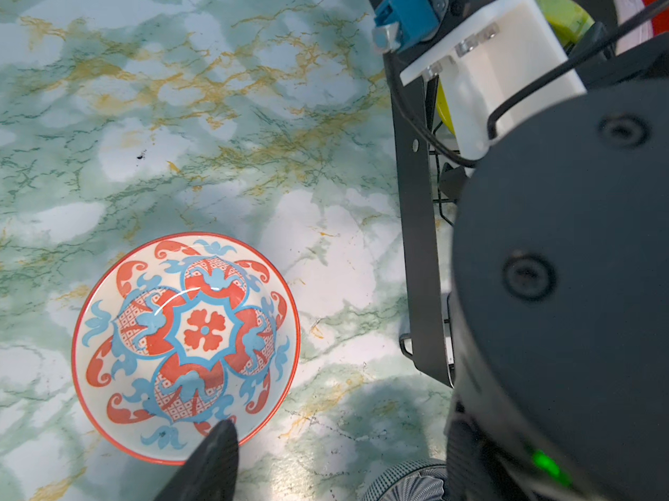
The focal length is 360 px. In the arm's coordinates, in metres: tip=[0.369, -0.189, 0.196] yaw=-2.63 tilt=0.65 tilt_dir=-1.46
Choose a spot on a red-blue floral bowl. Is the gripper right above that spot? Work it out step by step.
Red-blue floral bowl: pixel (184, 346)
Going straight down, the gripper lands at: (272, 348)
Offset right in the picture ≈ -0.058 m
Offset up in the picture ≈ -0.001 m
Picture right, in the arm's axes = (cos(yaw), sin(yaw)) = (cos(-2.63), sin(-2.63)) = (-0.872, -0.490)
Picture up, in the arm's axes = (-sin(yaw), cos(yaw)) = (0.490, -0.872)
Move = offset right * picture right + offset up * picture up = -0.058 * (-0.872, -0.490) + (-0.001) * (0.490, -0.872) = (0.050, 0.029) m
New position = tip + move = (0.369, -0.189) + (0.050, 0.029) = (0.419, -0.160) m
Distance to move = sqrt(0.050^2 + 0.029^2) = 0.058 m
Lined up (within 0.02 m)? 0.058 >= 0.02, so no
